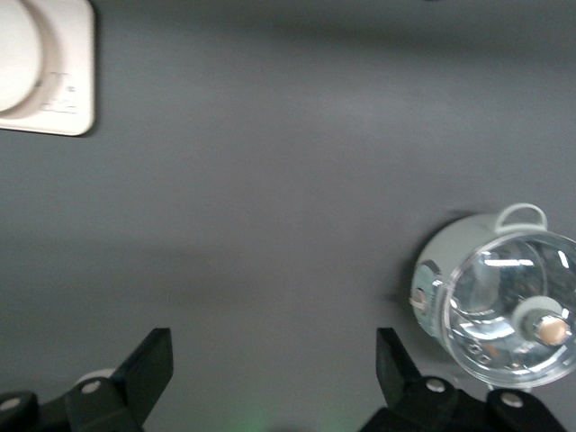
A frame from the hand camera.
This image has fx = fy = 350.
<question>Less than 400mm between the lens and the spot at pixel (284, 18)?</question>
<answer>no</answer>
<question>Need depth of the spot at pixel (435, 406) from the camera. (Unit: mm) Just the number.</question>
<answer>95</answer>
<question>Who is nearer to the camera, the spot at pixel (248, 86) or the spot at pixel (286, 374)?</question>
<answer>spot at pixel (248, 86)</answer>
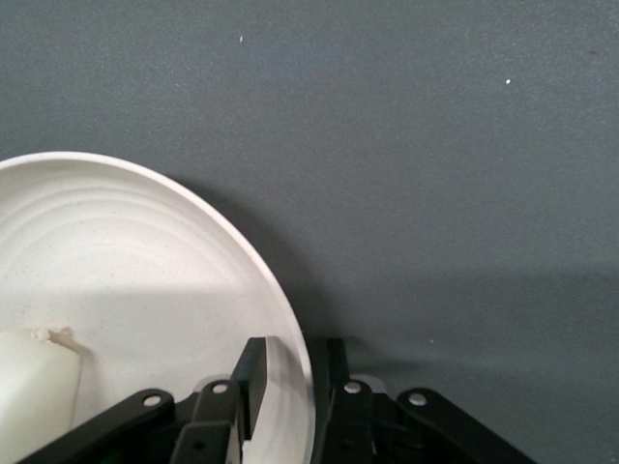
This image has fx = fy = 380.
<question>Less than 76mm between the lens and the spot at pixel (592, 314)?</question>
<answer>no</answer>
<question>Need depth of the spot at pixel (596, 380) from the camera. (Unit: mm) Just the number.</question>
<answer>156</answer>
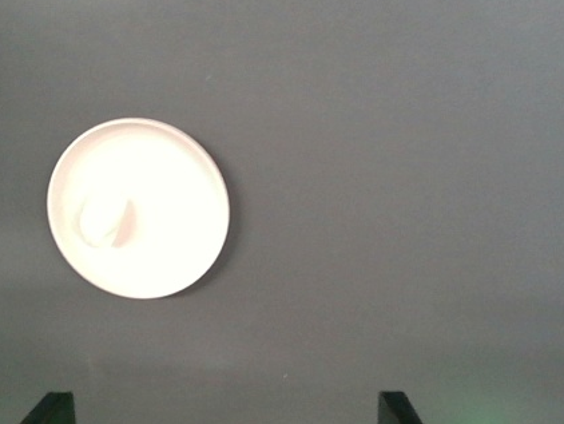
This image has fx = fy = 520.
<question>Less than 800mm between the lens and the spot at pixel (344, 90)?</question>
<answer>yes</answer>
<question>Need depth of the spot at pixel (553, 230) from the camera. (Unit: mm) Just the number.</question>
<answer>588</answer>
